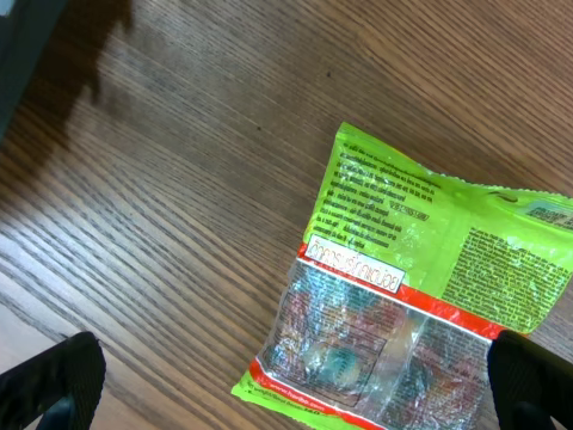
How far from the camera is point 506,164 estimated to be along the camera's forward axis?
201 mm

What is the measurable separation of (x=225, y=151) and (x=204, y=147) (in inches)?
0.44

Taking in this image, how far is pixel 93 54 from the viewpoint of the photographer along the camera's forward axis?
8.17 inches

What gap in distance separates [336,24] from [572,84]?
12.5 centimetres

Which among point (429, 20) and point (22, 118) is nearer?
point (429, 20)

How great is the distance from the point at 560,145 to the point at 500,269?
0.07 metres

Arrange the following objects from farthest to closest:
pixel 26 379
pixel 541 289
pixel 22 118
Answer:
pixel 22 118 > pixel 541 289 > pixel 26 379

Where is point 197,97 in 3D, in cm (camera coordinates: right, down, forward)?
(-4.7, -6.2, 20.7)

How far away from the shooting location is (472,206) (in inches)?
7.20

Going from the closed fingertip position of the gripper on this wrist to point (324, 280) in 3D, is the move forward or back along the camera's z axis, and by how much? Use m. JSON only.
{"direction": "forward", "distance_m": 0.102}

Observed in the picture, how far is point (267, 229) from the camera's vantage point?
216 millimetres

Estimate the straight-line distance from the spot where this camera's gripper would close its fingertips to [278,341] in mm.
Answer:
115

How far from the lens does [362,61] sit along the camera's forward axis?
0.649 feet

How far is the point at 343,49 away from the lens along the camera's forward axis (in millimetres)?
198

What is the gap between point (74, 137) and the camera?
216 millimetres

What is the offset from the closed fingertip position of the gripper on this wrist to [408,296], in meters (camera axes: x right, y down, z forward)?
(0.058, 0.006, 0.094)

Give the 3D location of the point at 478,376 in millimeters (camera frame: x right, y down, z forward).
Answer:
(95, 80, 188)

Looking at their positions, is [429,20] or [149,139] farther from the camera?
[149,139]

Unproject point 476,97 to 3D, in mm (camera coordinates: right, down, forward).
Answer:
(98, -61, 196)

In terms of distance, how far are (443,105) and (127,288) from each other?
0.20 meters

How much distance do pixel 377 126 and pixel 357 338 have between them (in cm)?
11.0

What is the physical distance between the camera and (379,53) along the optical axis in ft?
0.65

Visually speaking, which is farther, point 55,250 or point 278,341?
point 55,250

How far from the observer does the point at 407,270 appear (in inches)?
7.42

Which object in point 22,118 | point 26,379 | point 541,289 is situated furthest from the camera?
point 22,118

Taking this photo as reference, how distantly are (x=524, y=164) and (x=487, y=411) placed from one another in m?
0.15

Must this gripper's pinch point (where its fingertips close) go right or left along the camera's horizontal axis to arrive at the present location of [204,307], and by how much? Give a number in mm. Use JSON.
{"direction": "left", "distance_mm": 50}
